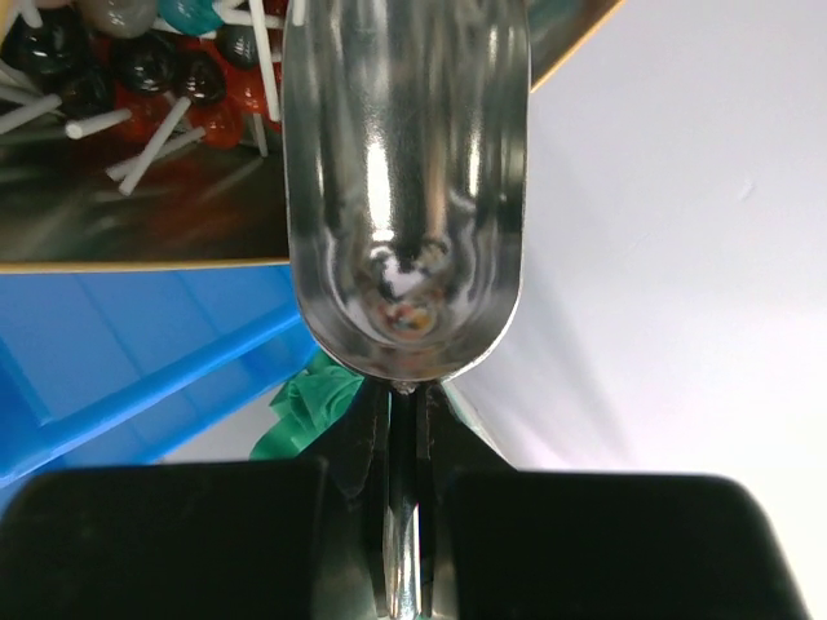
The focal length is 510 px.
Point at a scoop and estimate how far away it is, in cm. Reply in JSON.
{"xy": [406, 93], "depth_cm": 11.7}
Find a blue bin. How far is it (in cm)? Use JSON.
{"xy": [122, 364], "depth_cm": 20.6}
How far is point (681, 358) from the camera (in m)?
0.530
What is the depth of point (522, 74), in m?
0.119
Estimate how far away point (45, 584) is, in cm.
2.9
